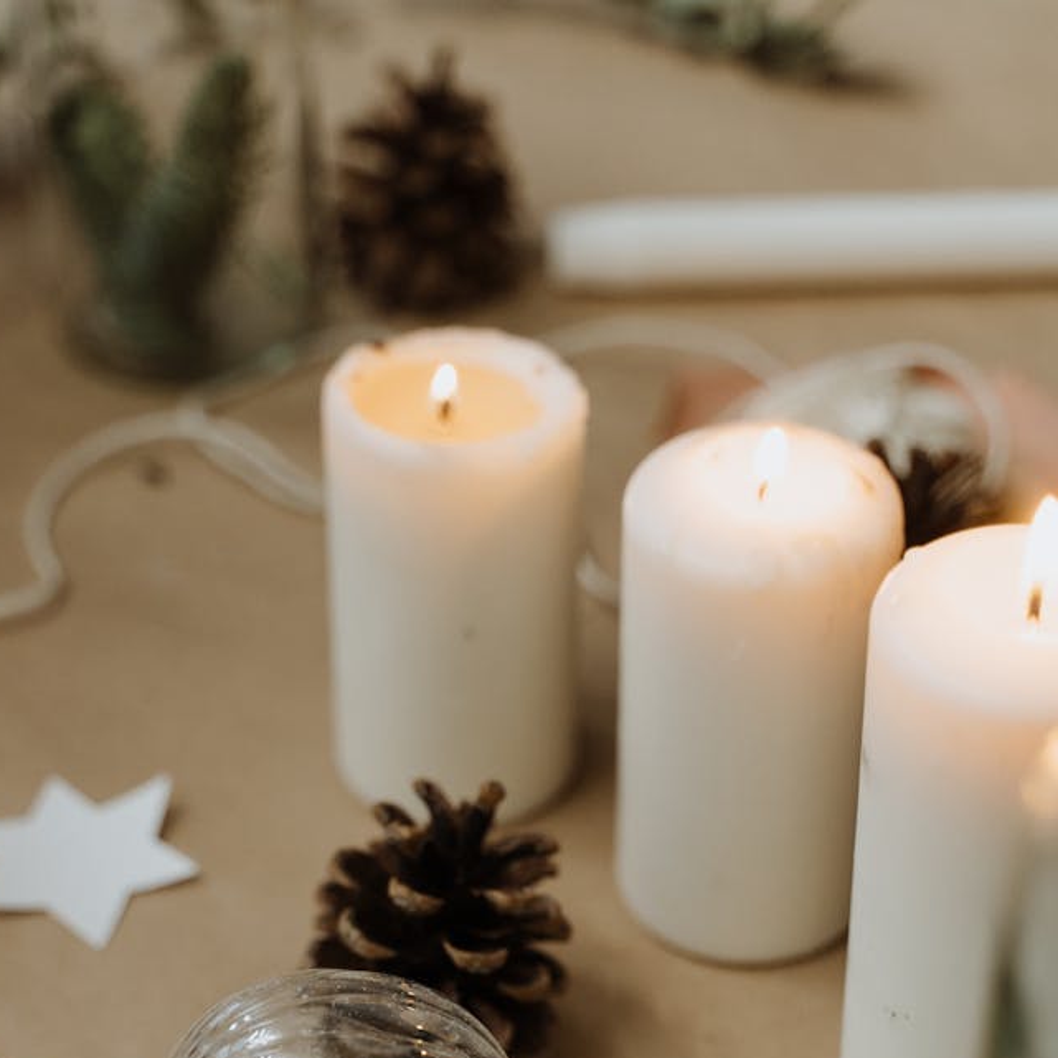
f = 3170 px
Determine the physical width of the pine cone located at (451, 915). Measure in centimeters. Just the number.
5.2
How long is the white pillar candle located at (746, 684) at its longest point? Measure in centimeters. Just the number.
10.8
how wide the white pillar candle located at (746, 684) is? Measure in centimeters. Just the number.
4.9
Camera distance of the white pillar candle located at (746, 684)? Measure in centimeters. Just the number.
63.3
